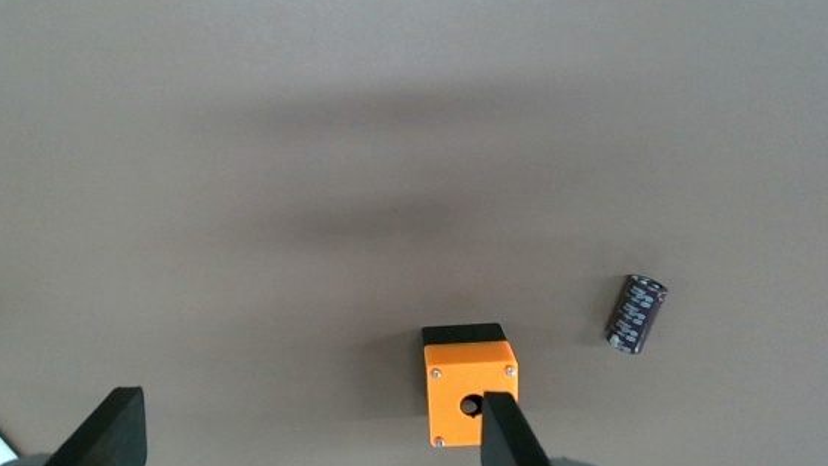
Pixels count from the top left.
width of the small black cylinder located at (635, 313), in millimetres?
Best guess: 35 millimetres.
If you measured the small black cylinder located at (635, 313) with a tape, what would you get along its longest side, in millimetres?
I'd say 67 millimetres.
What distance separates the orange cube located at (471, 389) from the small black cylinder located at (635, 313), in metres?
Looks like 0.155 metres.
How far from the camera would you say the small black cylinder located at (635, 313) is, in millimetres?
Around 480 millimetres.
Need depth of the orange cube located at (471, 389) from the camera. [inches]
Somewhere near 18.1 inches.
